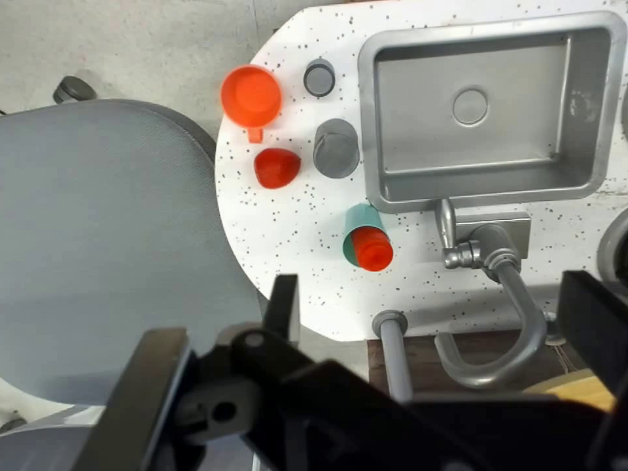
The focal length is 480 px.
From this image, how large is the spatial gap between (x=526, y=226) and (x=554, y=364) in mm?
142

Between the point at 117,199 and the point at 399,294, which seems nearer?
the point at 399,294

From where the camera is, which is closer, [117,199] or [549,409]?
[549,409]

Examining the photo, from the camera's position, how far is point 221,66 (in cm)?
101.8

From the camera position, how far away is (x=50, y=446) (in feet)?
2.479

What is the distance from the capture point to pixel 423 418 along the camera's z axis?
0.080m

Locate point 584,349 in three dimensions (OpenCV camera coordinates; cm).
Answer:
(8.1, 3.4, 13.8)

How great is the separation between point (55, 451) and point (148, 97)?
692mm

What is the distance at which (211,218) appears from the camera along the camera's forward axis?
63.4 cm

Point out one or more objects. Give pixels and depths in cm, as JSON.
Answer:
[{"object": "grey post", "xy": [395, 360], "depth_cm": 50.1}, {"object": "orange cup", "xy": [252, 97], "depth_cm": 44.4}, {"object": "curved faucet", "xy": [520, 307], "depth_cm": 39.5}, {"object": "teal cup", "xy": [360, 219], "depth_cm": 48.1}]

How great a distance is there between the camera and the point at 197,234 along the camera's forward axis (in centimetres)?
64.6

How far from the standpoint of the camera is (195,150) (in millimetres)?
605

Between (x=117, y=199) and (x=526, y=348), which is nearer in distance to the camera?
(x=526, y=348)

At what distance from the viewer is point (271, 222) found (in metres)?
0.536

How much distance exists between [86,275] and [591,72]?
0.672m

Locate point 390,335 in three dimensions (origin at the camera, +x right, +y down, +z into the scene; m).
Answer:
(0.087, 0.114, 0.542)

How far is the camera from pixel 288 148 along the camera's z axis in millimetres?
501

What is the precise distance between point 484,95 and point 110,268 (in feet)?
1.753
